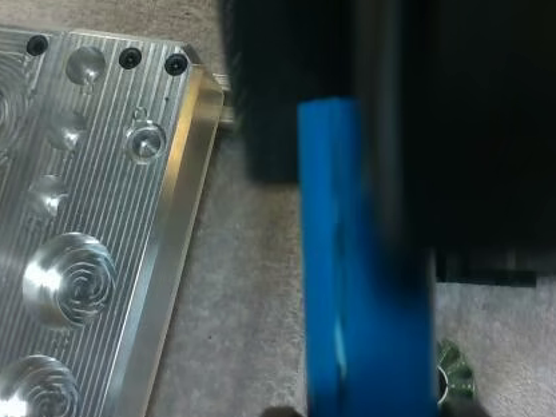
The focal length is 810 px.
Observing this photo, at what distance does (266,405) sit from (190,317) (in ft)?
0.176

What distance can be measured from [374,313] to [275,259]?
0.955 ft

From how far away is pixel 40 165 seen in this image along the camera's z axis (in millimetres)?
350

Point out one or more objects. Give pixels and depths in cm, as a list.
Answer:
- green toothed gear (459, 370): 31.0 cm

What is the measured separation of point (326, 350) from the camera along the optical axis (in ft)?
0.274

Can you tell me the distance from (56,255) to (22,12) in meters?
0.163

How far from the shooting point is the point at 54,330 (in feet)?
1.089

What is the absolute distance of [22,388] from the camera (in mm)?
329

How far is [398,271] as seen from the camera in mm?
83

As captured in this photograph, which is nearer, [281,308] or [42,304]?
[42,304]

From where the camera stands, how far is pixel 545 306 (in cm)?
34.5

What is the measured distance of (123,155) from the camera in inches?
13.55

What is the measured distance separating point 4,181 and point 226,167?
9.8 centimetres

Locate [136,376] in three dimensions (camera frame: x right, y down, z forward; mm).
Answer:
(-56, 68, 333)

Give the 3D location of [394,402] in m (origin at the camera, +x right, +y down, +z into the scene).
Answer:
(0.012, 0.020, 0.085)

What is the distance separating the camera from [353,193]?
3.14 inches

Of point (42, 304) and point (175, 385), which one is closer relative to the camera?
point (42, 304)
